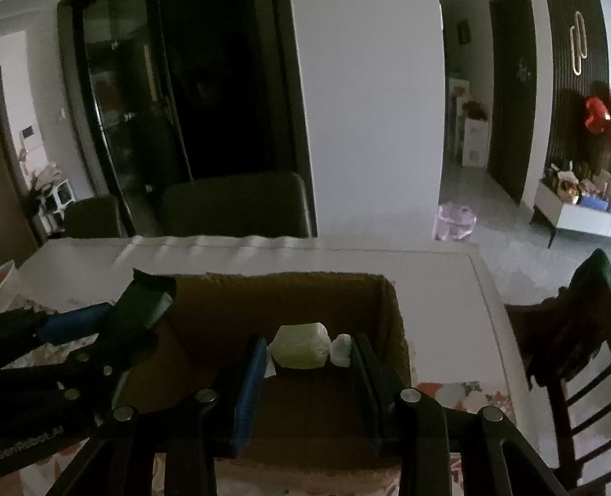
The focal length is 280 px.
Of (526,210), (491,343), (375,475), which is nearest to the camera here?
(375,475)

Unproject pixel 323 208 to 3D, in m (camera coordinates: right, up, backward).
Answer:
(0.089, 0.191, -1.366)

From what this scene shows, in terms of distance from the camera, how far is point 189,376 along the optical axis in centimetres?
29.4

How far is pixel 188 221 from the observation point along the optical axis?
0.63 metres

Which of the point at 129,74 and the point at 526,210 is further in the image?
the point at 526,210

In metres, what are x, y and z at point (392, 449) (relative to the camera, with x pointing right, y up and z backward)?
(0.023, -0.053, -0.059)

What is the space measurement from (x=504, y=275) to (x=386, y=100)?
1196 mm

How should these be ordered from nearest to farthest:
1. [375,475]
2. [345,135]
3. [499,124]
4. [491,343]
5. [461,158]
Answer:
[375,475], [491,343], [345,135], [499,124], [461,158]

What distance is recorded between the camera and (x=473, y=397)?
0.24 meters

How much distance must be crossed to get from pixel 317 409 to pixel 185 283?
0.18 metres

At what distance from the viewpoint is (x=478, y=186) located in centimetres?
242.6

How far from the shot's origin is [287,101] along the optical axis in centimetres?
117.5

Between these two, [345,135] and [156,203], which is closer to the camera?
[345,135]

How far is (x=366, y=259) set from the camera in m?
0.48

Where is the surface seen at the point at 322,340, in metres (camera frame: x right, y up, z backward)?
(0.008, -0.043, -0.127)

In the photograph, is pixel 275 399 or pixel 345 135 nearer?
pixel 275 399

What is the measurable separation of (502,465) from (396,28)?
1.25 m

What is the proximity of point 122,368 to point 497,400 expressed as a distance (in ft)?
1.15

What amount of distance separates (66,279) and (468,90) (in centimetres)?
412.0

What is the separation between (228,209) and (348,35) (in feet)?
2.86

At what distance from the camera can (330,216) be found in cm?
138.6

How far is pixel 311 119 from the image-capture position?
1.12 m

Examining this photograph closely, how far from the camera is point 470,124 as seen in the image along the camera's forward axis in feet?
8.42
